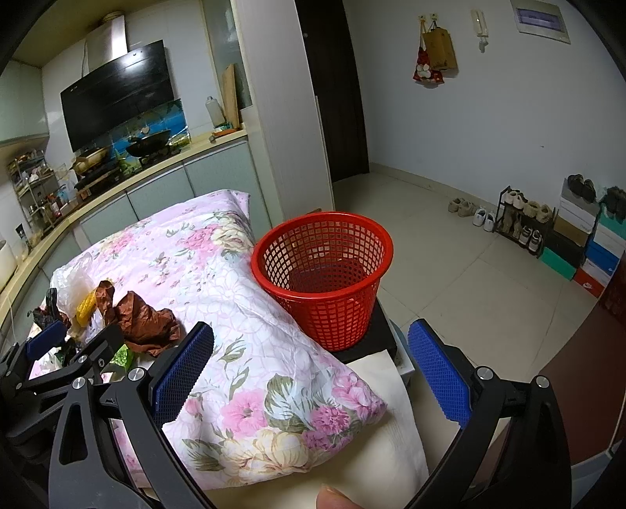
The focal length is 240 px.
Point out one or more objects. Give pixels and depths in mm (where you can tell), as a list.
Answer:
- brown bag (144,320): 194 mm
- red mesh basket (324,269)

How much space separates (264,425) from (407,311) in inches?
38.88

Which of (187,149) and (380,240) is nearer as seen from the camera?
(380,240)

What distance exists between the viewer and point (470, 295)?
982 millimetres

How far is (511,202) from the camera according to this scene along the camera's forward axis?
1.09m

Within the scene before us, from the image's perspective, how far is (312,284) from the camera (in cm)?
48.1

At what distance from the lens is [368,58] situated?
5.315 ft

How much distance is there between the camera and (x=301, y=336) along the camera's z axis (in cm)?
24.6

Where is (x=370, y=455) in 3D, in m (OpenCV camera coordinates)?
(0.067, 0.224, 0.197)

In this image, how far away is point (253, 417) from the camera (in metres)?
0.15

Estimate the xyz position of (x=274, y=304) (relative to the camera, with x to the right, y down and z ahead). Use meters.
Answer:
(-0.042, 0.054, 0.273)

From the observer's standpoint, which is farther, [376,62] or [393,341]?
[376,62]

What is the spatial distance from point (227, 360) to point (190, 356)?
5.29 inches

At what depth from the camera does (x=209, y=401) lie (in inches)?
6.56

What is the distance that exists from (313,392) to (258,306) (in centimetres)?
11.2

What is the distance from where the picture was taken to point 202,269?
32.2cm

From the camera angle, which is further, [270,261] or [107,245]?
[107,245]

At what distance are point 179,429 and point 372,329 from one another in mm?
366
